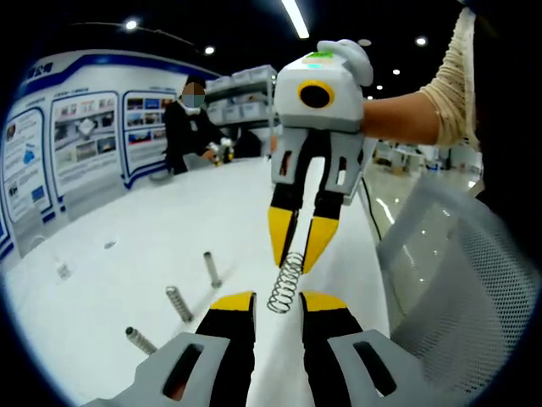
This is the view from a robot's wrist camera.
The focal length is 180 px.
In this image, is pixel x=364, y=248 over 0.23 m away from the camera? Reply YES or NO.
YES
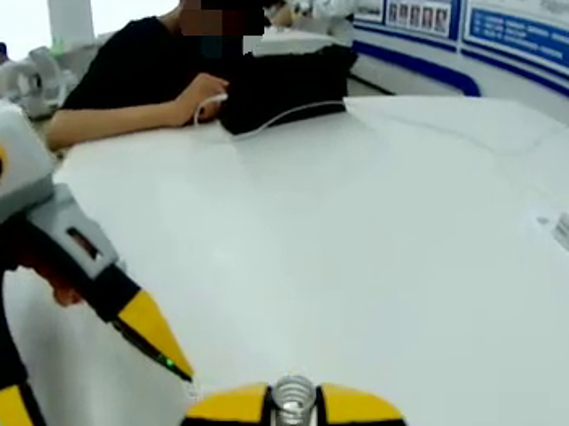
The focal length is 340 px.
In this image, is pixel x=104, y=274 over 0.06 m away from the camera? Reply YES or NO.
YES
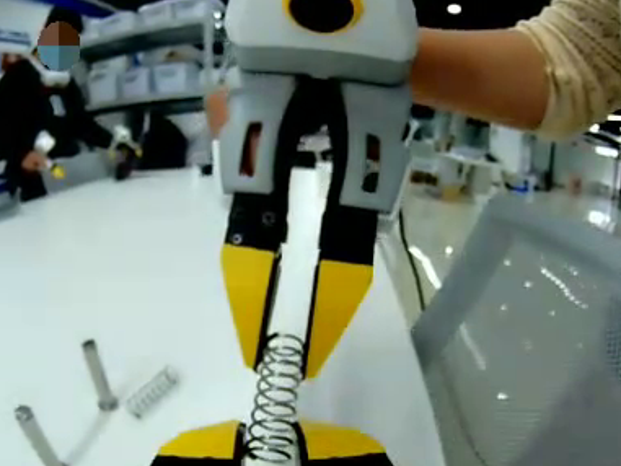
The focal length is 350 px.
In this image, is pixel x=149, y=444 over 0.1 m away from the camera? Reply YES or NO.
YES
